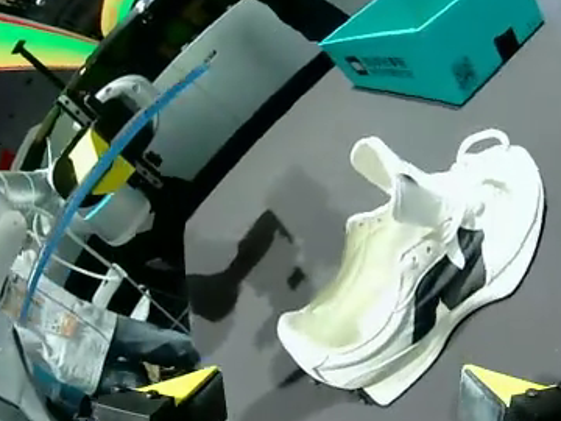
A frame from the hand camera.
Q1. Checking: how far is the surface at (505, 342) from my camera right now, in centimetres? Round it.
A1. Estimated at 21 centimetres.

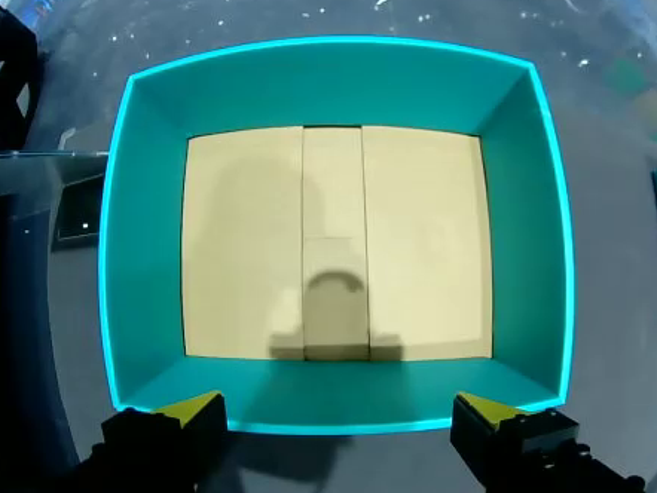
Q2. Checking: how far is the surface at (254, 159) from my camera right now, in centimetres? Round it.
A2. Estimated at 35 centimetres.

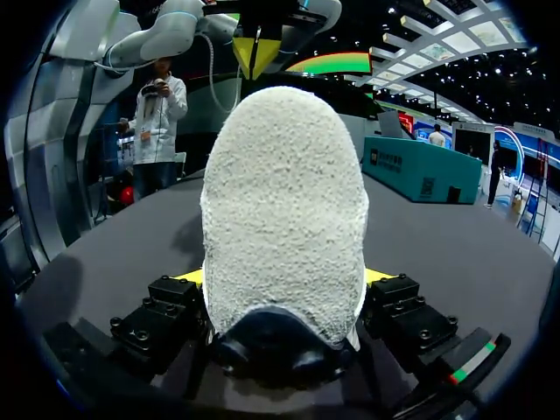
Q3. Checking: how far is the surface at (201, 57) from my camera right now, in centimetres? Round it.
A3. Estimated at 249 centimetres.

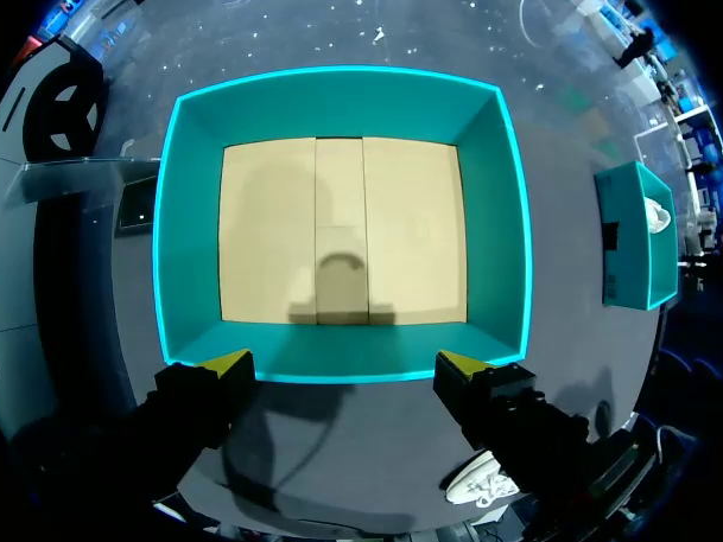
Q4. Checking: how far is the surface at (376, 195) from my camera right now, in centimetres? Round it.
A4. Estimated at 33 centimetres.

